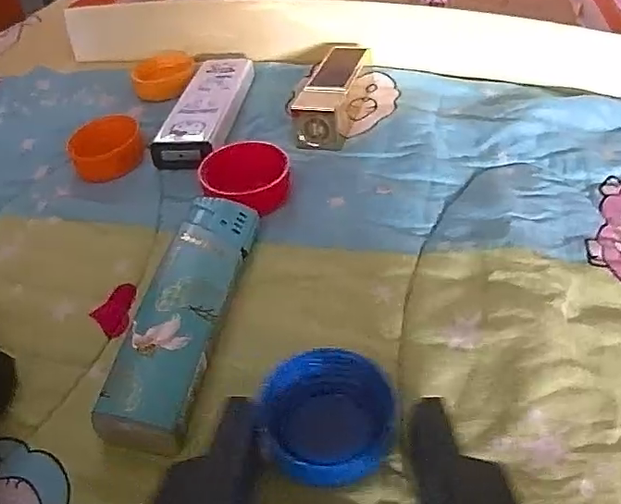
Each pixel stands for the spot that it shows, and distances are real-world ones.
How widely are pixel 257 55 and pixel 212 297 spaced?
16.5cm

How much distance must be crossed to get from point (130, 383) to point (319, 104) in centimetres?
12.5

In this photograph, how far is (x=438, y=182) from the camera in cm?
19.4

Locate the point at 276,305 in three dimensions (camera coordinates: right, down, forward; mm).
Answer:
(-9, 15, 156)

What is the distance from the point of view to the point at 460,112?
22.8cm

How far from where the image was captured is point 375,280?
0.162 metres

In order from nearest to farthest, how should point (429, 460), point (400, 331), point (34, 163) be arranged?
point (429, 460), point (400, 331), point (34, 163)

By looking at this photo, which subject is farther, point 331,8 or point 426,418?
point 331,8

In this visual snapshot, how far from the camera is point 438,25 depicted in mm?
241

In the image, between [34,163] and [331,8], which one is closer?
[34,163]

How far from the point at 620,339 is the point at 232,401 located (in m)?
0.104

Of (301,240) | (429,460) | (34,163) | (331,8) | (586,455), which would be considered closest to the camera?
(429,460)

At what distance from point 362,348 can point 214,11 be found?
0.194m

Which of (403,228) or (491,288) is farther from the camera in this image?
(403,228)

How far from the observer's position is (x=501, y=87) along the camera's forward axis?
0.243 meters

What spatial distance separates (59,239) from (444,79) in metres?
0.178

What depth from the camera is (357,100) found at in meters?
0.228

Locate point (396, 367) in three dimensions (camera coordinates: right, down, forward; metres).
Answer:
(0.021, 0.029, 0.140)

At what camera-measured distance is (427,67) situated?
0.257 meters

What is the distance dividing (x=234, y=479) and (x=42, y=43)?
0.334m

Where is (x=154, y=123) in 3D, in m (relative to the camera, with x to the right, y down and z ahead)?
(-0.067, -0.055, 0.236)

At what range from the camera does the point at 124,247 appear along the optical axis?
0.592ft

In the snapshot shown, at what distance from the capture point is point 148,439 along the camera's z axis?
0.122 meters
